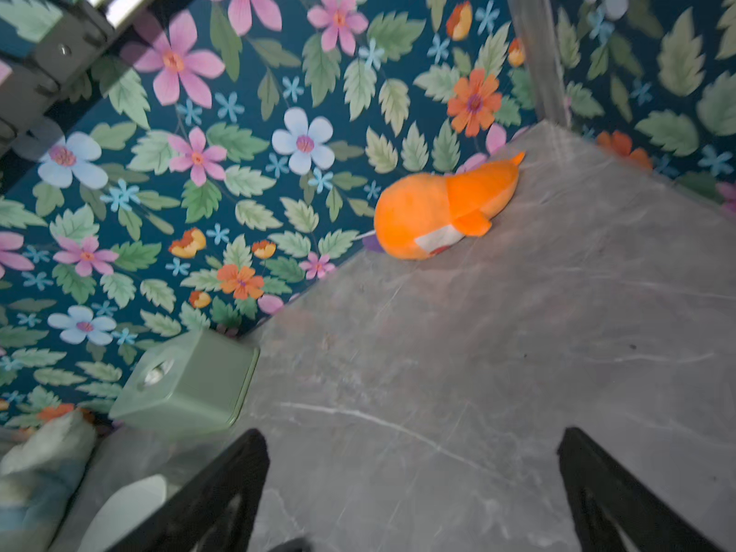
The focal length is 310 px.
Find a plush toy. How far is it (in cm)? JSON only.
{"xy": [431, 209], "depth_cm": 35.7}
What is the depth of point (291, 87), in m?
0.395
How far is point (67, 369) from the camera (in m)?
0.593
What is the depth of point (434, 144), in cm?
47.1
